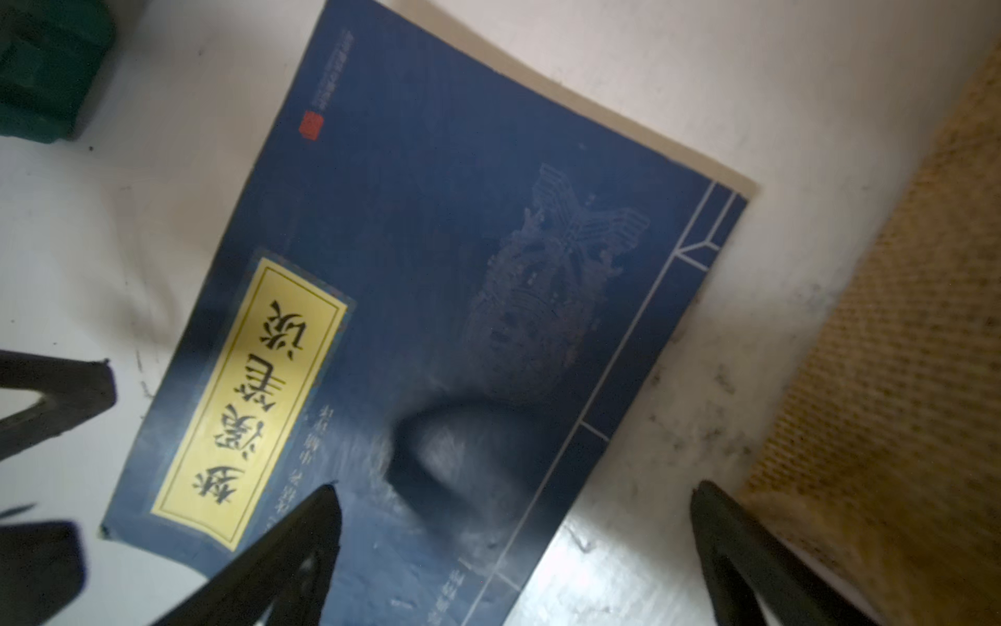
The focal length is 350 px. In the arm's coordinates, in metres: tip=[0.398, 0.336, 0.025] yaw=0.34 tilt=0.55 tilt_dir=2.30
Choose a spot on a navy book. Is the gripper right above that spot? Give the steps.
Navy book: pixel (467, 253)
Going straight down, the gripper lands at: (517, 492)
Error right in the picture ≈ -0.015 m
Error up in the picture ≈ 0.066 m
Picture right, in the arm's axes = (cos(yaw), sin(yaw)) = (cos(0.34), sin(0.34)) = (0.943, 0.333)
Picture up, in the arm's axes = (-sin(yaw), cos(yaw)) = (-0.333, 0.943)
Move = error right × picture right + error up × picture up = -0.015 × (0.943, 0.333) + 0.066 × (-0.333, 0.943) = (-0.036, 0.057) m
Target = tip + move = (0.398, 0.336) + (-0.036, 0.057) = (0.362, 0.393) m
Distance to move = √((-0.036)² + 0.057²) = 0.067 m
Lined up (within 0.02 m)? 0.067 ≥ 0.02, so no
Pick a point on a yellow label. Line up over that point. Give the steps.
Yellow label: pixel (279, 340)
Going straight down, the gripper lands at: (517, 492)
Error right in the picture ≈ -0.078 m
Error up in the picture ≈ 0.040 m
Picture right, in the arm's axes = (cos(yaw), sin(yaw)) = (cos(0.34), sin(0.34)) = (0.943, 0.333)
Picture up, in the arm's axes = (-sin(yaw), cos(yaw)) = (-0.333, 0.943)
Move = error right × picture right + error up × picture up = -0.078 × (0.943, 0.333) + 0.040 × (-0.333, 0.943) = (-0.087, 0.012) m
Target = tip + move = (0.398, 0.336) + (-0.087, 0.012) = (0.311, 0.348) m
Distance to move = √((-0.087)² + 0.012²) = 0.088 m
Lined up already (within 0.02 m)? 0.088 ≥ 0.02, so no
